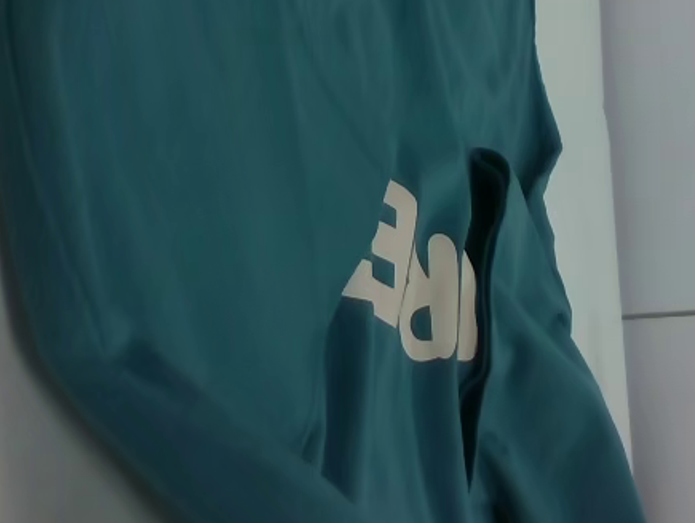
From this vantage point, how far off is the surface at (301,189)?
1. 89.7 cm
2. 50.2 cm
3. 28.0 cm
3
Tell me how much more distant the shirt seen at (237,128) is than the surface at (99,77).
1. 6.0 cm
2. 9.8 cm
1
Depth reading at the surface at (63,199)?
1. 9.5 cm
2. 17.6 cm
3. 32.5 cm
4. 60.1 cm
2
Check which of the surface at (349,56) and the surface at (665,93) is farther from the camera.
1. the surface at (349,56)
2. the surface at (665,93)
2
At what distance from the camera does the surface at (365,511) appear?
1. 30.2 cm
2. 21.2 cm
1
